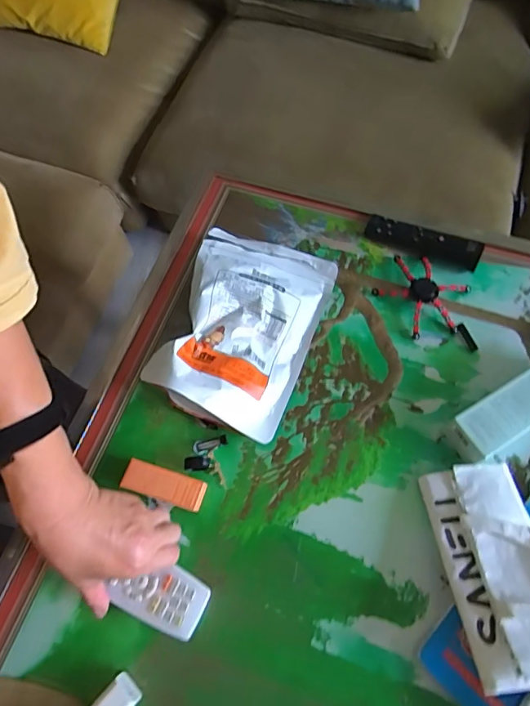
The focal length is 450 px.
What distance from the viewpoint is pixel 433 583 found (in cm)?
46.0

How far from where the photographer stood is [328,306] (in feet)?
1.90

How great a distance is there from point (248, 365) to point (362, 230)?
26.0 centimetres

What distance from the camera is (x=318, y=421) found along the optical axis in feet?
1.72

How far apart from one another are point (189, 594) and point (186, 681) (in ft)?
0.26

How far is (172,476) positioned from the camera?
0.48 metres

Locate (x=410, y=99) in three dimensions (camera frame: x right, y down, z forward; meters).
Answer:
(0.364, -0.636, 1.086)

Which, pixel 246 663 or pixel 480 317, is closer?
pixel 246 663

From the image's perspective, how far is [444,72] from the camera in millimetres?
1090

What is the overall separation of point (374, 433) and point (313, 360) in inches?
4.36

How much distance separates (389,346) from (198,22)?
126.2 centimetres

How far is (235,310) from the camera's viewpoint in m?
0.54

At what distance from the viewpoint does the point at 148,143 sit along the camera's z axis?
1.22 meters

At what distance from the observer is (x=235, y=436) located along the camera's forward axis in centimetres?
52.0

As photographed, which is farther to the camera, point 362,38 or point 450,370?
point 362,38

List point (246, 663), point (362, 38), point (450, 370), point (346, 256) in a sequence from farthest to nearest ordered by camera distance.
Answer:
point (362, 38), point (346, 256), point (450, 370), point (246, 663)

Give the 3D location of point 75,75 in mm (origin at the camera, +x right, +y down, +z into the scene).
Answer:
(-519, -765, 1224)

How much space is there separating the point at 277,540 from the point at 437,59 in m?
1.23

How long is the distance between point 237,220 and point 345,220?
15.2 centimetres

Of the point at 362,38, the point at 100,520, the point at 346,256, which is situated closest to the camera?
the point at 100,520

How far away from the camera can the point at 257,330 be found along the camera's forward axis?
0.54 metres

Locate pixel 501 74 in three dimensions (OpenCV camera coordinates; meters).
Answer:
(0.571, -0.674, 1.037)

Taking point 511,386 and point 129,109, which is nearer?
point 511,386
